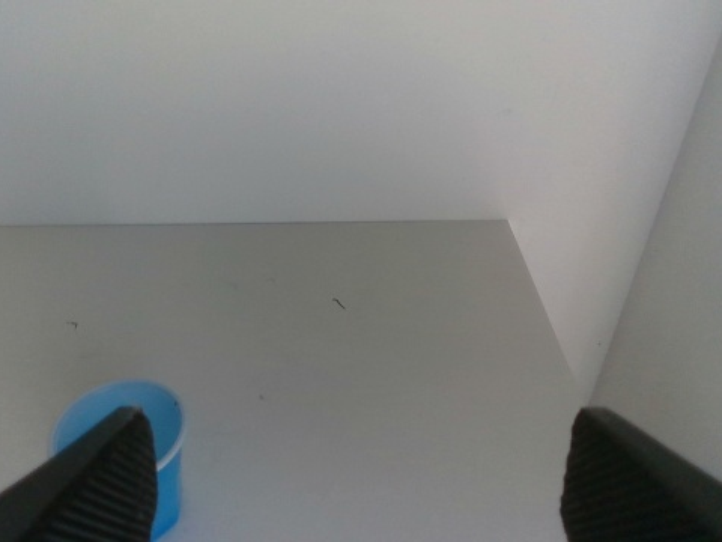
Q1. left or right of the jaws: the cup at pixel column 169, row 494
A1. Left.

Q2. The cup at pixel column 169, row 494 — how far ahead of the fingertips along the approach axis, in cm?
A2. 22 cm.

